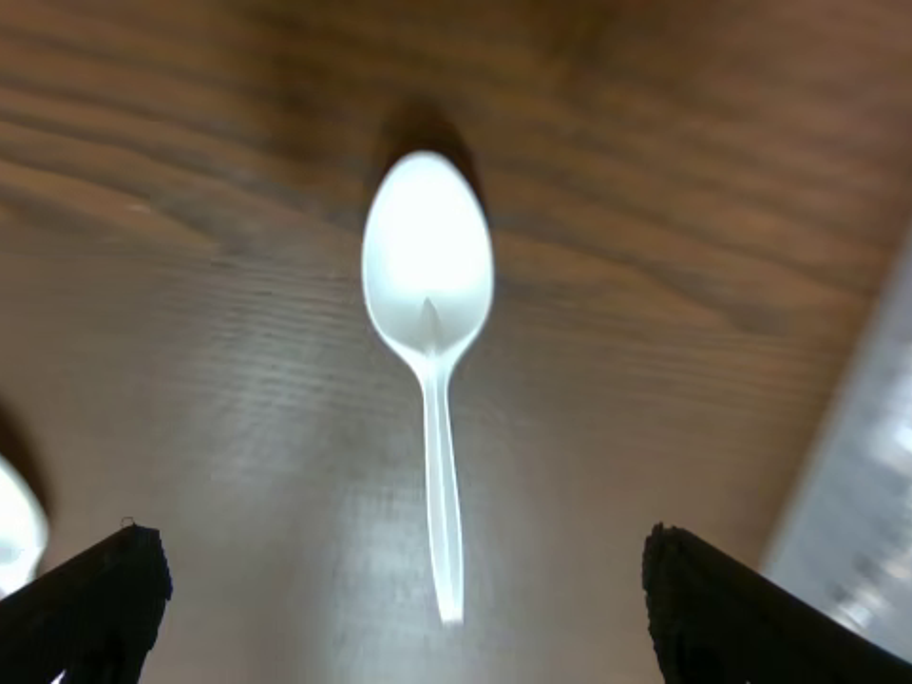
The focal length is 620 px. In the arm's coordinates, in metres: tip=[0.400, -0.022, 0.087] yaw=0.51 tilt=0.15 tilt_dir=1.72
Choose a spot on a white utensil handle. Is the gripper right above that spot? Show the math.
White utensil handle: pixel (441, 468)
Spot straight below the gripper: (378, 351)
Gap right in the image ≈ 0.021 m
Gap up in the image ≈ -0.040 m
Image right, in the arm's axes = (cos(yaw), sin(yaw)) = (cos(0.51), sin(0.51)) = (0.873, 0.488)
Image up, in the arm's axes = (-sin(yaw), cos(yaw)) = (-0.488, 0.873)
Move = gap right · image right + gap up · image up = 0.021 · (0.873, 0.488) + (-0.040) · (-0.488, 0.873) = (0.038, -0.025) m
Target = tip + move = (0.400, -0.022) + (0.038, -0.025) = (0.438, -0.047) m
Distance to move = √(0.038² + (-0.025)²) = 0.045 m
Lined up (within 0.02 m)? 0.045 ≥ 0.02, so no
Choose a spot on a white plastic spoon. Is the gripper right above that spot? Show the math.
White plastic spoon: pixel (428, 259)
Spot straight below the gripper: (378, 351)
Gap right in the image ≈ 0.014 m
Gap up in the image ≈ 0.031 m
Image right, in the arm's axes = (cos(yaw), sin(yaw)) = (cos(0.51), sin(0.51)) = (0.873, 0.488)
Image up, in the arm's axes = (-sin(yaw), cos(yaw)) = (-0.488, 0.873)
Move = gap right · image right + gap up · image up = 0.014 · (0.873, 0.488) + 0.031 · (-0.488, 0.873) = (-0.003, 0.034) m
Target = tip + move = (0.400, -0.022) + (-0.003, 0.034) = (0.397, 0.012) m
Distance to move = √((-0.003)² + 0.034²) = 0.034 m
Lined up (within 0.02 m)? 0.034 ≥ 0.02, so no
